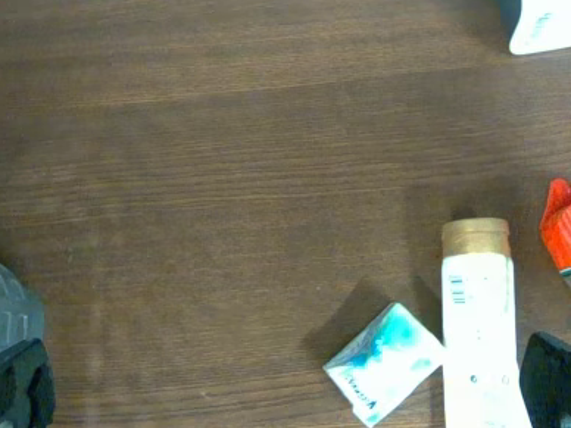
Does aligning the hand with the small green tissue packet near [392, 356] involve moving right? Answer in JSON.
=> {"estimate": true}
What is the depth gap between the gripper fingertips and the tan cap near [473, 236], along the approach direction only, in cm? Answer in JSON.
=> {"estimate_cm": 23.3}
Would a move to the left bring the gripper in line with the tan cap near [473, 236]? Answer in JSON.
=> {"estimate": false}
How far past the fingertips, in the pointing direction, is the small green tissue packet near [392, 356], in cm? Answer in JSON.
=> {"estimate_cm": 17.9}
